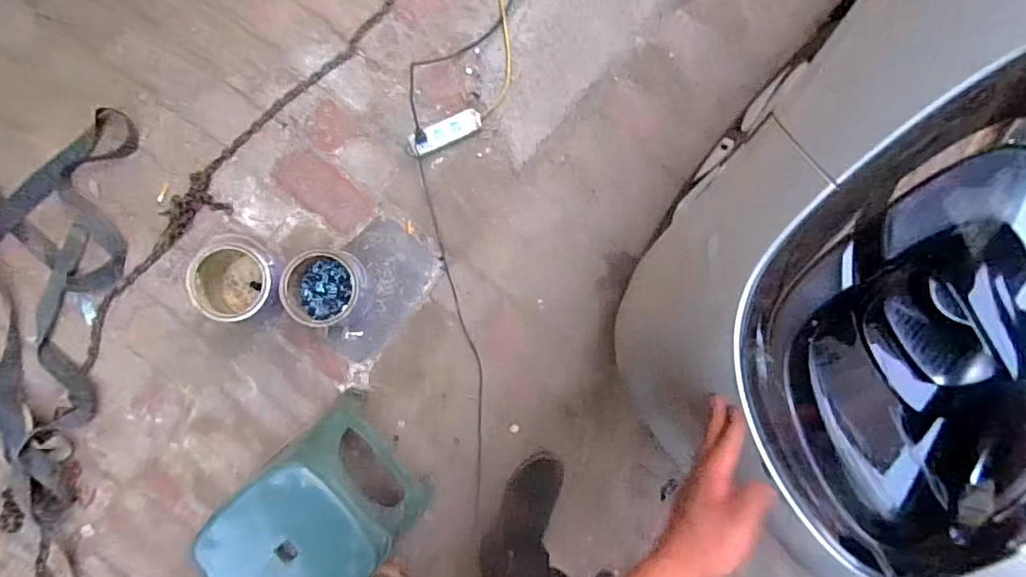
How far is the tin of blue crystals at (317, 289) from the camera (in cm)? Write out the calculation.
Endpoints: (278, 286), (364, 286)
True size ≈ 18.6 cm
Size in the image = 364 - 278 = 86 px
Focal length ≈ 520 px
Depth = focal length · true size / size in the image = 520 · 18.6 / 86 = 112.5 cm
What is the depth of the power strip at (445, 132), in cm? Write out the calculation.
Endpoints: (409, 149), (481, 117)
True size ≈ 18.1 cm
Size in the image = √((481 - 409)² + (149 - 117)²) = 79 px
Depth = focal length · true size / size in the image = 520 · 18.1 / 79 = 119.1 cm
